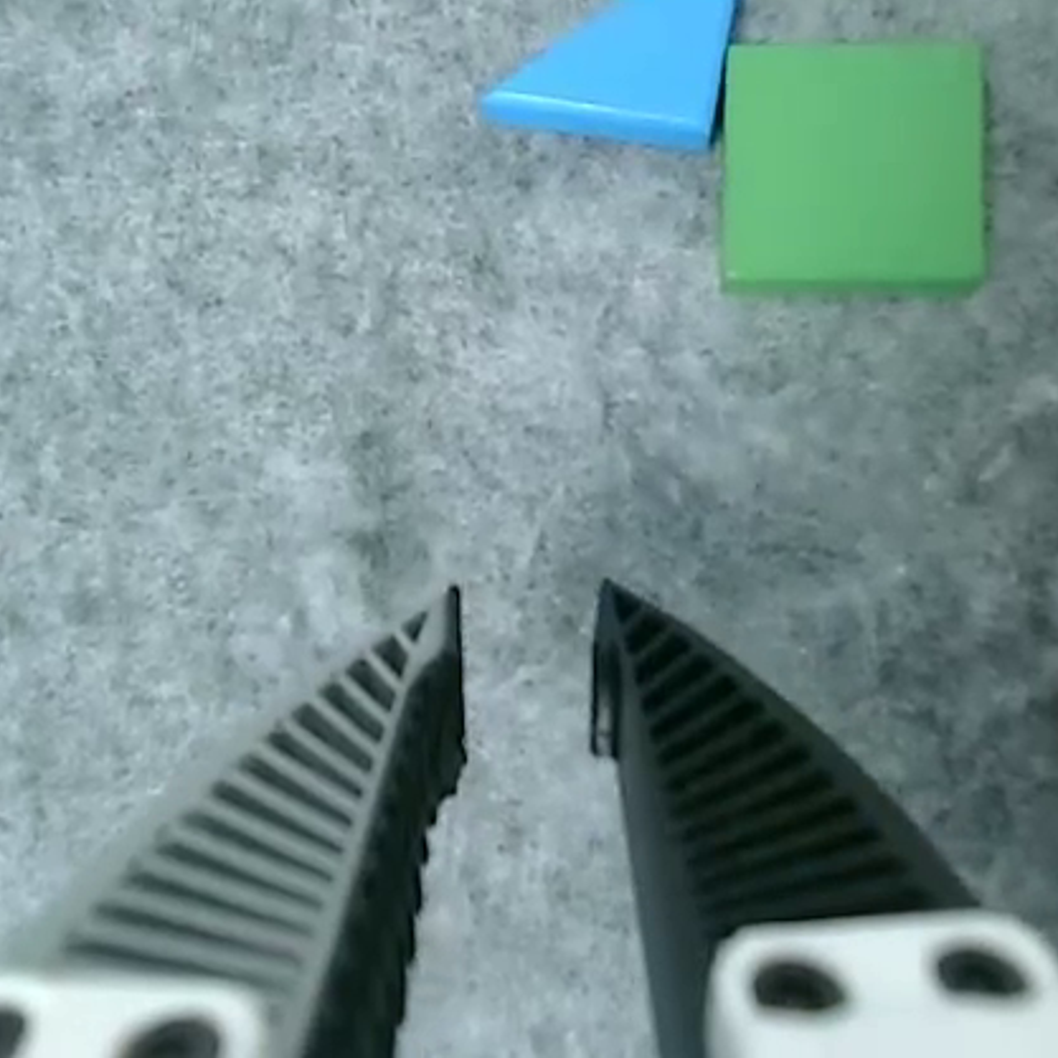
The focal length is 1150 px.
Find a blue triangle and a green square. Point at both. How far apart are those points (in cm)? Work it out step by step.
Blue triangle: pixel (635, 74), depth ≈ 14.3 cm
Green square: pixel (851, 138), depth ≈ 13.9 cm
Difference across the image ≈ 2.7 cm
Depth difference = 14.3 - 13.9 = 0.4 cm
Distance = √(difference across the image² + depth difference²) = √(2.7² + 0.4²) = 2.7 cm
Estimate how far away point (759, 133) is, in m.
0.140
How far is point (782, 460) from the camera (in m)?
0.147
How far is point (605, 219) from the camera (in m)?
0.148
